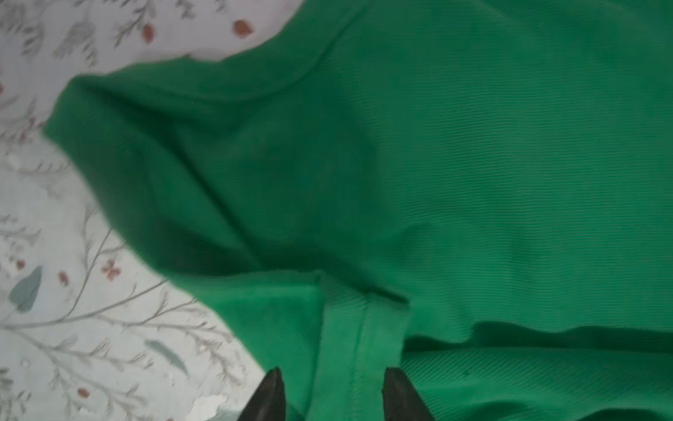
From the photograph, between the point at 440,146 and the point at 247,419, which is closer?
the point at 247,419

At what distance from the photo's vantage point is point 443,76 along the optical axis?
5.80 inches

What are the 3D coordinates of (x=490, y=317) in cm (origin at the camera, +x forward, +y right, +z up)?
(15.3, 8.4, -5.5)

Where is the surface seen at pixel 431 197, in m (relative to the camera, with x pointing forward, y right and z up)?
(0.150, 0.049, 0.006)

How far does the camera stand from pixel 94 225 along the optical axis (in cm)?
18.1

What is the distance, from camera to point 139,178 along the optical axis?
0.511ft

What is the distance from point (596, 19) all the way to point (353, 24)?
11.6 centimetres

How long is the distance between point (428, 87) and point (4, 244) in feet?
0.898

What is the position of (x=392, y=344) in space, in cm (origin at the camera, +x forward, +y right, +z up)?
(14.3, 2.9, -6.4)

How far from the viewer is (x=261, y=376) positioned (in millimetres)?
172

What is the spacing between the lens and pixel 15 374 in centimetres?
18.9

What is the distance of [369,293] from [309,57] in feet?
0.395

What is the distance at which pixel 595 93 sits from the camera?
0.141 metres

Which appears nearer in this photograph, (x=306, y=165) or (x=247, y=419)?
(x=247, y=419)

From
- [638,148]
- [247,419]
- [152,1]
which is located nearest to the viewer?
[247,419]

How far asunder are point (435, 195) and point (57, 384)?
26.2 centimetres

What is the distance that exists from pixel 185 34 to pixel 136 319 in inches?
6.41

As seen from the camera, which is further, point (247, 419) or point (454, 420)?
point (454, 420)

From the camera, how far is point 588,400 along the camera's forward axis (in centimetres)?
13.5

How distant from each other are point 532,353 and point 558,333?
21 millimetres

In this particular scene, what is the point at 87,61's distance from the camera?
0.178 meters

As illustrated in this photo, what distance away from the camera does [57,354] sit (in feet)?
0.608

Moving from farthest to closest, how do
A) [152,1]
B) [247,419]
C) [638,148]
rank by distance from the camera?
[152,1] → [638,148] → [247,419]
